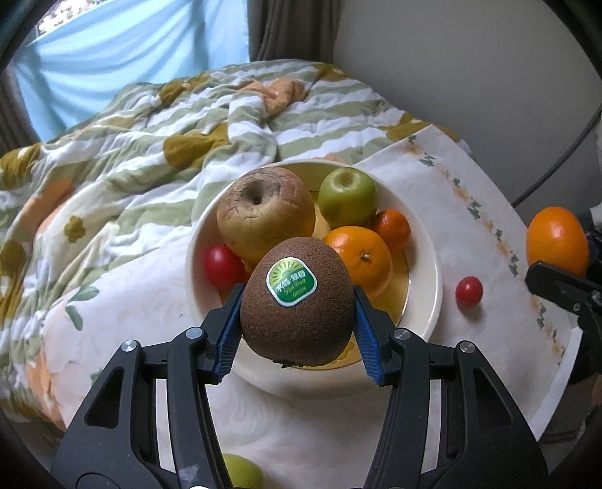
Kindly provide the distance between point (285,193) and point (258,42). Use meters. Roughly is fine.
1.25m
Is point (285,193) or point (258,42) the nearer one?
Point (285,193)
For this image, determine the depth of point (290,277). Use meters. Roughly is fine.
0.09m
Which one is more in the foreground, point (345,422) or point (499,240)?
Point (345,422)
